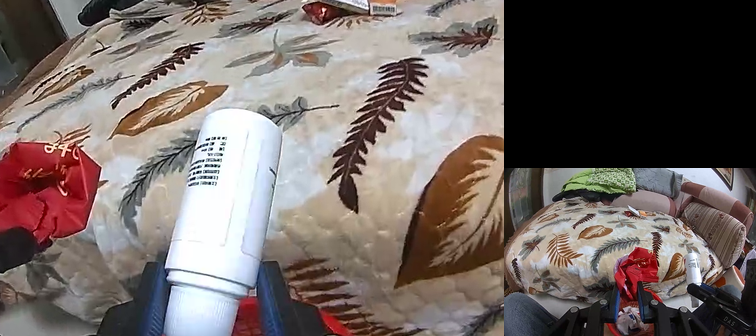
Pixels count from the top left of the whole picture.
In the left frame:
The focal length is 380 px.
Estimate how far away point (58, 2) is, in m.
1.371
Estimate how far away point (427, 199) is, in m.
0.255
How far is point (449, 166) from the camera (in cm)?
25.9
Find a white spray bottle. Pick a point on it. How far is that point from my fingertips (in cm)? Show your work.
Where the fingertips would meet: at (215, 279), depth ≈ 12.9 cm
White spray bottle: at (225, 220), depth ≈ 11.3 cm
Ahead = object depth - fingertip depth = 11.3 - 12.9 = -1.6 cm
Right of the fingertips ≈ 0.3 cm
Down from the fingertips ≈ -2.3 cm
Distance = √(ahead² + right² + down²) = √((-1.6)² + 0.3² + (-2.3)²) = 2.8 cm
